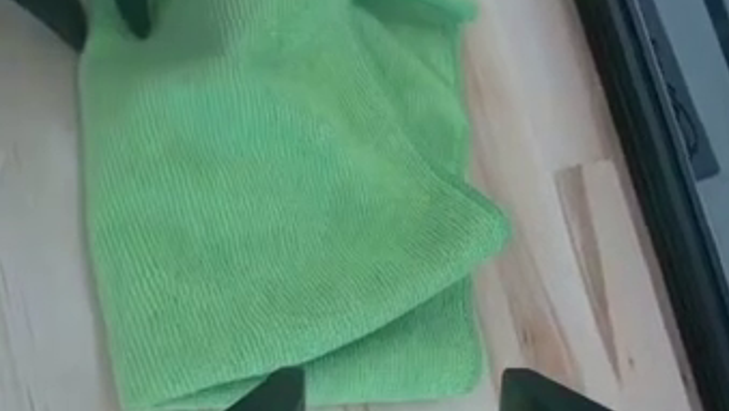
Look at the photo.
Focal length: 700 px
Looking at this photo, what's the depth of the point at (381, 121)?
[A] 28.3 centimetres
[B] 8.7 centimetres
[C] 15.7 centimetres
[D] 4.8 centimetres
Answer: [A] 28.3 centimetres
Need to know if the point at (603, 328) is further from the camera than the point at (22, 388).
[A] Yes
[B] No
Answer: [A] Yes
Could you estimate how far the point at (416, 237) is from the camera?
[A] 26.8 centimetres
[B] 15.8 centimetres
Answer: [A] 26.8 centimetres
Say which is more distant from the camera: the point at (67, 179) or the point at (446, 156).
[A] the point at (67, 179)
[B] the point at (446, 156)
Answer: [B] the point at (446, 156)
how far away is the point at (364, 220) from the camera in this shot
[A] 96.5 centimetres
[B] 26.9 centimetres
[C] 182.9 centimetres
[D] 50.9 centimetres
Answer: [B] 26.9 centimetres
